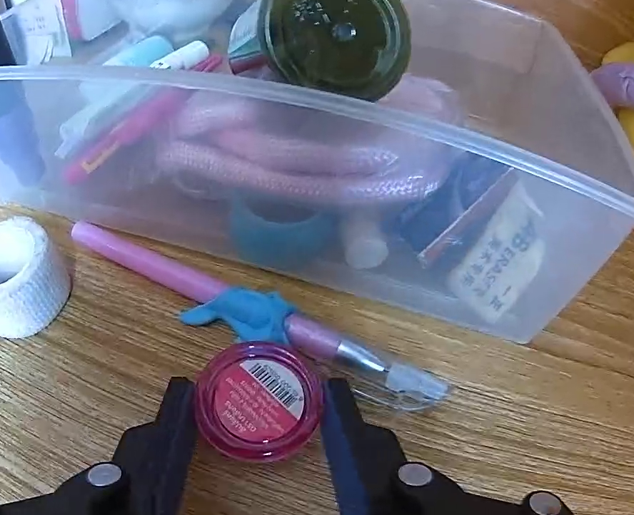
> Tell me whether the spot at (178, 327) is closer to the camera than the spot at (68, 11).
yes
> What's the spatial distance between the spot at (68, 11) and the spot at (609, 392) in cm? Answer in a sentence.
The actual distance between the spot at (68, 11) and the spot at (609, 392) is close to 31.1 centimetres.
> Check whether the distance from the camera to the spot at (311, 130) is below 20 centimetres.
yes
> which one is more distant the spot at (106, 145) or the spot at (121, 202)
Answer in a sentence.
When the spot at (106, 145) and the spot at (121, 202) are compared by camera distance, the farther is the spot at (121, 202).
> Between the spot at (121, 202) and the spot at (132, 401), how far is it in cm? Answer in a sentence.
The actual distance between the spot at (132, 401) and the spot at (121, 202) is close to 7.2 centimetres.
> Depth to the spot at (609, 392), please. In cm, please. Answer in a sentence.
From the look of it, the spot at (609, 392) is 13.7 centimetres from the camera.
> Say the depth of the spot at (132, 401). In cm, please. Answer in a sentence.
The estimated depth of the spot at (132, 401) from the camera is 12.1 centimetres.
